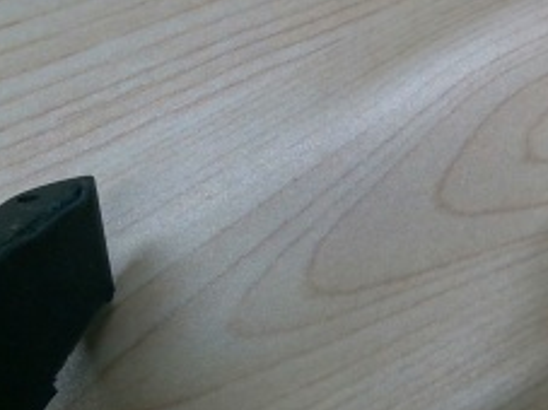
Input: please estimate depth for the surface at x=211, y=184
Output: 10.9 centimetres
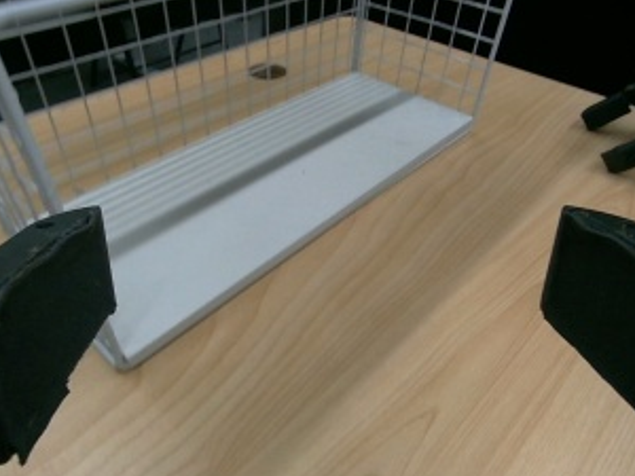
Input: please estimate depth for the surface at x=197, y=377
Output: 25.9 centimetres
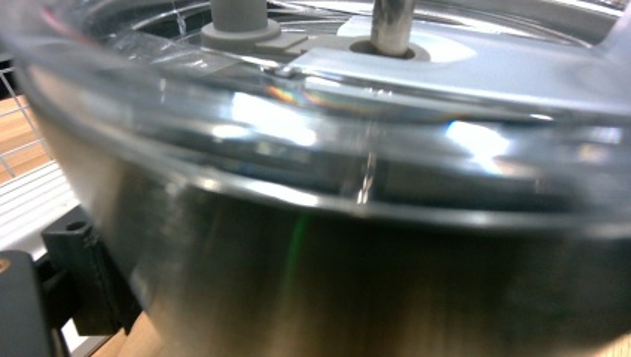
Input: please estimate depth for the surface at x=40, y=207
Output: 22.2 centimetres
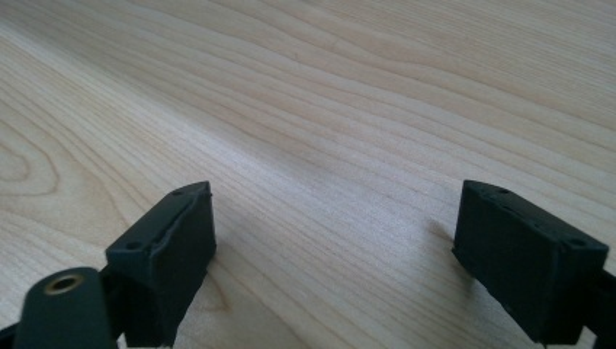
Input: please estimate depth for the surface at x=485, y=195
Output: 7.9 centimetres
